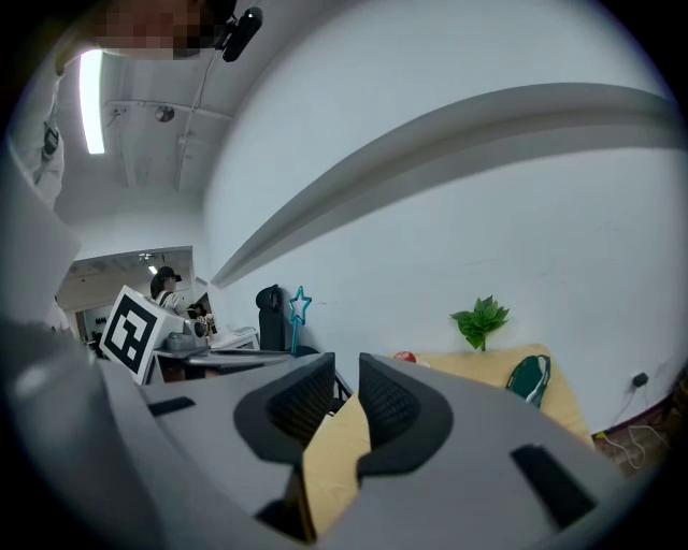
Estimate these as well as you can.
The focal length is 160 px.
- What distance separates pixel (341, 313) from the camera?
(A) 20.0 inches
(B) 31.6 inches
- B
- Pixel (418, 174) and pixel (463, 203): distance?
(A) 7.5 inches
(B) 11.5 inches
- A
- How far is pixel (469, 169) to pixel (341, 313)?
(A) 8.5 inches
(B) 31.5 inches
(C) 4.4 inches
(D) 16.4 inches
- B
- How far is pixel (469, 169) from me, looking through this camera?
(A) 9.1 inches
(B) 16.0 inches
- B
